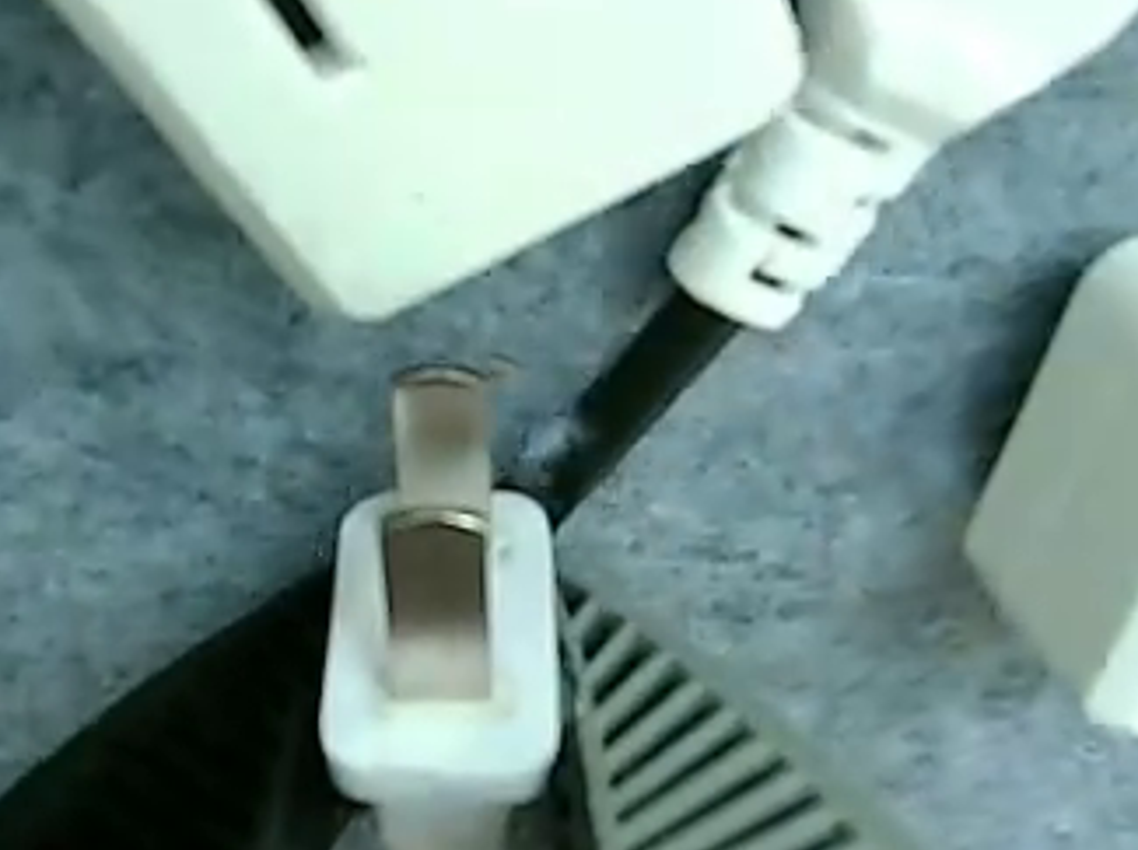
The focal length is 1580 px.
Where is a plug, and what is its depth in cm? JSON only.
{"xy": [439, 701], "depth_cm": 10.9}
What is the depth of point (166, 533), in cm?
12.8
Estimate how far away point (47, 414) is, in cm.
12.1
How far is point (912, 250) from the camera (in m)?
0.119
